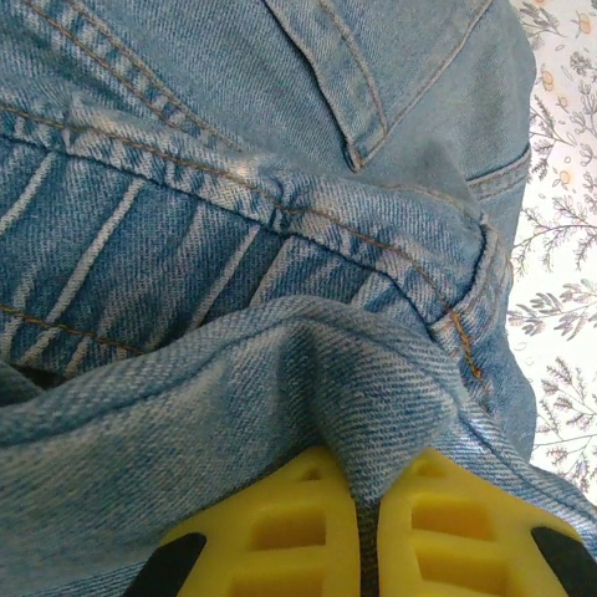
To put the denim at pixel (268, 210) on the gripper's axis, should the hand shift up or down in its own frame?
Move the gripper up.

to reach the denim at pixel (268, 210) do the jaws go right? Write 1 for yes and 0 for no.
0

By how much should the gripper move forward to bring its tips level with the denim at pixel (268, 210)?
Looks like 4.8 cm.

